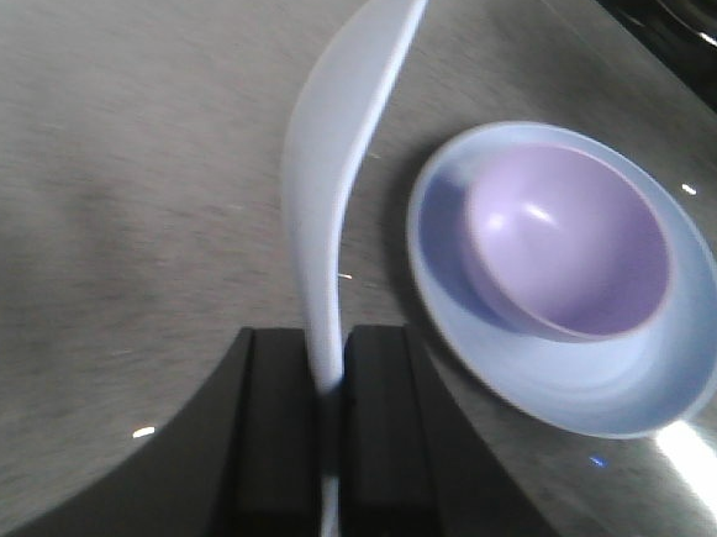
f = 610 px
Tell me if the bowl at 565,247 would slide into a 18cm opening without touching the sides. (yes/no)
yes
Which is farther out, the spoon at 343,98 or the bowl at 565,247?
the bowl
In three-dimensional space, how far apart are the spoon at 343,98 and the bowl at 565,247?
35.6cm
